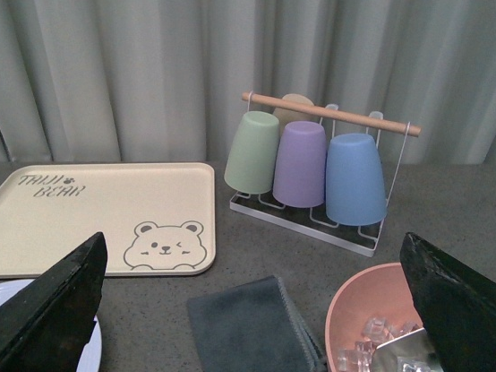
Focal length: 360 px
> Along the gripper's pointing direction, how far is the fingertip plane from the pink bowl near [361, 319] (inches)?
6.2 inches.
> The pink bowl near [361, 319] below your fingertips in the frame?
Yes.
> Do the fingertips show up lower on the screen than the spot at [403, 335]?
No.
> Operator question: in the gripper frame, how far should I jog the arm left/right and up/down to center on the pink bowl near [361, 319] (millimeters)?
Right 138 millimeters, down 252 millimeters.
